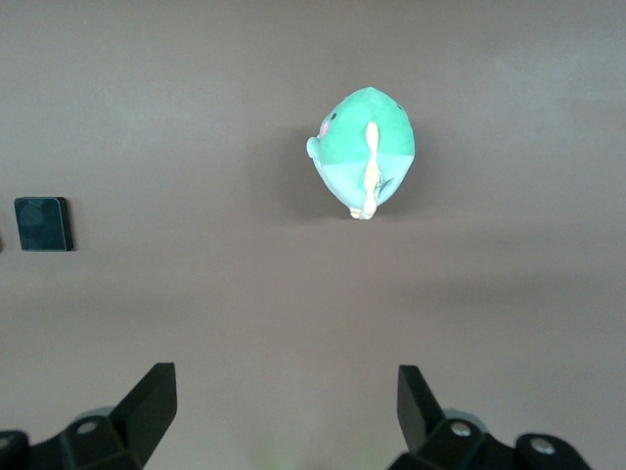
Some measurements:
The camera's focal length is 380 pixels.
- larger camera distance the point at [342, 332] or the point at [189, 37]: The point at [342, 332].
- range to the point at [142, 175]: 57.0cm.
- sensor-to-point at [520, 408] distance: 63.3cm.
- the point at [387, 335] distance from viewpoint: 61.2cm.
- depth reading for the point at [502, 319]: 60.0cm.
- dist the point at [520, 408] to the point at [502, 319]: 16.8cm.
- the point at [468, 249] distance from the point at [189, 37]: 51.0cm.
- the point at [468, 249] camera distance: 57.8cm.
